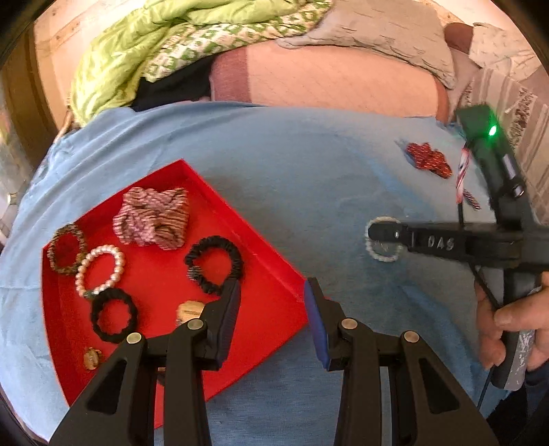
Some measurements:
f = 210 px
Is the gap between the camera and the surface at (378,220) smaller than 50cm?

Yes

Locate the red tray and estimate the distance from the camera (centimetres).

(274,298), 17.3cm

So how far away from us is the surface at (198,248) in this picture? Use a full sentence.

The distance from the camera to the surface at (198,248) is 18.9cm.

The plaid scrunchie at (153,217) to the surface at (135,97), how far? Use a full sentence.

The straight-line distance between the plaid scrunchie at (153,217) and the surface at (135,97) is 52.2cm.

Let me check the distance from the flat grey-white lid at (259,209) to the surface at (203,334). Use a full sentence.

I can't see the flat grey-white lid here.

